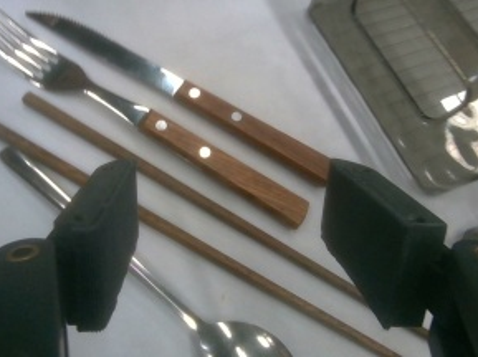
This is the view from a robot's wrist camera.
Operator: width of the fork handle located at 285,204 less than 24 mm?
Robot: yes
Operator: In the photo, compared with the polished steel spoon located at 229,337, is the slim wooden chopstick located at 42,154 down or up?
Robot: up
Operator: Can you tell me if the fork handle located at 285,204 is right or left of the slim wooden chopstick located at 42,154 in this shot?
Robot: right
